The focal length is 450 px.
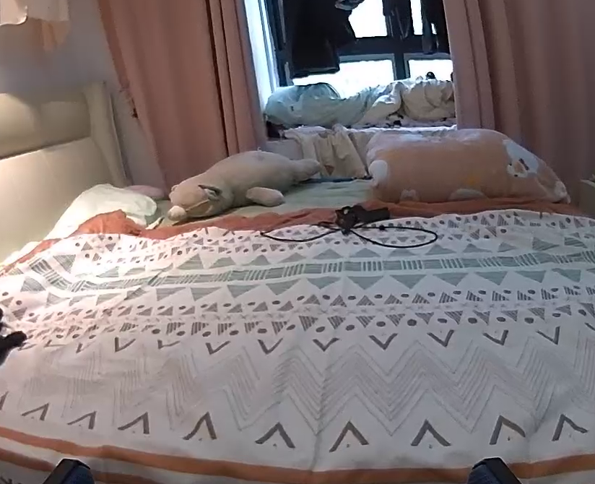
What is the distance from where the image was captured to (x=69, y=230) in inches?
55.98

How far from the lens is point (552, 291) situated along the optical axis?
2.095 feet

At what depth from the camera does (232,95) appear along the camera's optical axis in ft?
6.218

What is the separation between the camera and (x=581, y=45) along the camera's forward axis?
155.9 centimetres

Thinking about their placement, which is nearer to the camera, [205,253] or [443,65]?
[205,253]

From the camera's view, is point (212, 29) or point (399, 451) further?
point (212, 29)

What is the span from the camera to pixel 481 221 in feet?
3.384

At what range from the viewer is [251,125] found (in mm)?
1934

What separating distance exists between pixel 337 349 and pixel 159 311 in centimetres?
36.8

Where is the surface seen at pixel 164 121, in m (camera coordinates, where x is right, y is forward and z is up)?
(-0.608, 1.979, 0.586)

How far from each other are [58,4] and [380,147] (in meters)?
1.444

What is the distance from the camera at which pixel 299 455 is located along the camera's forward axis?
0.373 m

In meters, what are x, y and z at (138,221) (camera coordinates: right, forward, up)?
(-0.580, 1.561, 0.090)

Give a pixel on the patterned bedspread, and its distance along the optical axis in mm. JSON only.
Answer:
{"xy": [309, 344], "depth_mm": 574}

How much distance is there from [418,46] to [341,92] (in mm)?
647

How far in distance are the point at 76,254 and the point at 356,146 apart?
1.298 metres

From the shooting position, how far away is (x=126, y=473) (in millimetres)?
380

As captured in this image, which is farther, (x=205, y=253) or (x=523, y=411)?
(x=205, y=253)
